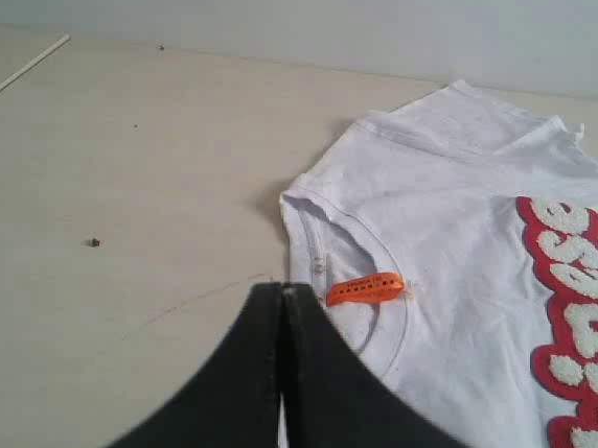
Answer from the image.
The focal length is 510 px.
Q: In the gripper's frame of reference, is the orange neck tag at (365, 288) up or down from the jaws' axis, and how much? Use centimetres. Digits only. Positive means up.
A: -11
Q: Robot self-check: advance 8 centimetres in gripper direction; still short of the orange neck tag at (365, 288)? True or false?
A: true
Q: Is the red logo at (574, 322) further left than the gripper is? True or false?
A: false
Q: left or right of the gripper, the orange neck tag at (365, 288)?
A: right
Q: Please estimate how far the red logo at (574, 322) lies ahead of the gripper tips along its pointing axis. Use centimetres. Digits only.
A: 19
